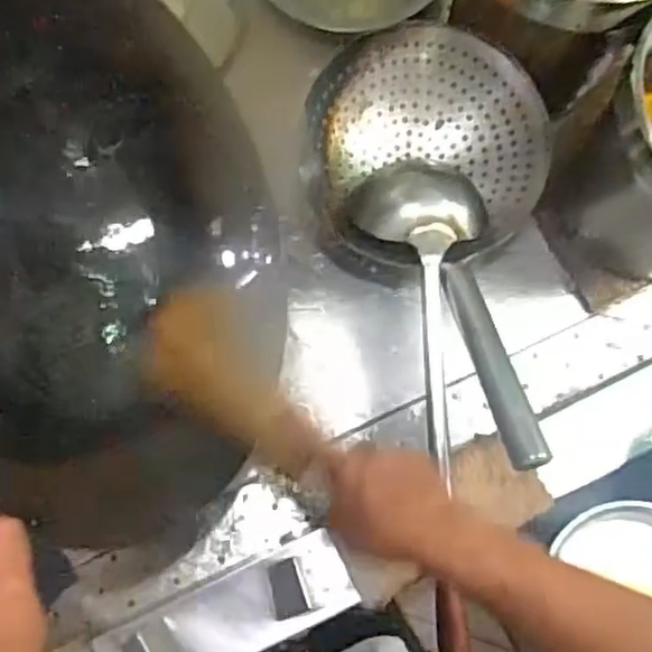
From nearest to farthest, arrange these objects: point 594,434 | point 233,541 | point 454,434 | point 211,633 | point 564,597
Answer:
1. point 564,597
2. point 211,633
3. point 233,541
4. point 454,434
5. point 594,434

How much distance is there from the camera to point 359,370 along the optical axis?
83.5 centimetres

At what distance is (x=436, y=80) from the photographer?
2.725 feet

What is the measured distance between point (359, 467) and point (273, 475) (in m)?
0.23

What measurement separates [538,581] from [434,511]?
0.287 ft

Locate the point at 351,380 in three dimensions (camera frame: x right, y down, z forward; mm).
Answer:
(25, 66, 836)

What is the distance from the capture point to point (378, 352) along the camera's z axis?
832 millimetres

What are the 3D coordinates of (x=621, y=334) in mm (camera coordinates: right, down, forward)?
(319, 15, 848)

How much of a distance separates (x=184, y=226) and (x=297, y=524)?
32.5cm

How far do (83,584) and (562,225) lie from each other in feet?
2.14

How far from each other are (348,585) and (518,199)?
434mm

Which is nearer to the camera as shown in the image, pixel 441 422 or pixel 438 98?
pixel 441 422

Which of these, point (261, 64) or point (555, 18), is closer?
point (555, 18)

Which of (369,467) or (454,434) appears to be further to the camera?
(454,434)

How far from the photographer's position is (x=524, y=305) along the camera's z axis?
0.82 meters

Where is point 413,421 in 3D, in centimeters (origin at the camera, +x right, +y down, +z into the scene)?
(9.1, 10.7, 79.5)

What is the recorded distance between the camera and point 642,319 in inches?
33.71

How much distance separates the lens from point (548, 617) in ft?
1.40

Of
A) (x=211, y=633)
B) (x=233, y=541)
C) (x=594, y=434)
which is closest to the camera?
(x=211, y=633)

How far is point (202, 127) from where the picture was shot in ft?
2.12

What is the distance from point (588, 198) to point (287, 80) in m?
0.38

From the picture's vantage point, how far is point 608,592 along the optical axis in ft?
1.40

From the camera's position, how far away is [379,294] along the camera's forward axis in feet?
2.71
